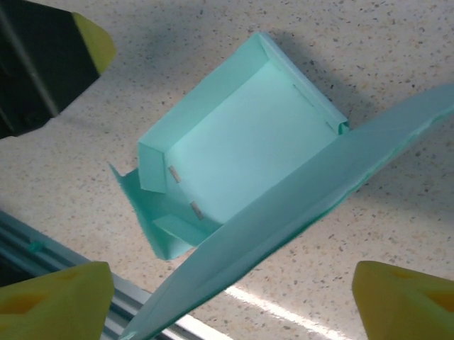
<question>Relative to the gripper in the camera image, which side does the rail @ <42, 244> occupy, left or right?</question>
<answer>Left.</answer>
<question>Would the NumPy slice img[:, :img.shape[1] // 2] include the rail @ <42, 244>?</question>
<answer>Yes.</answer>
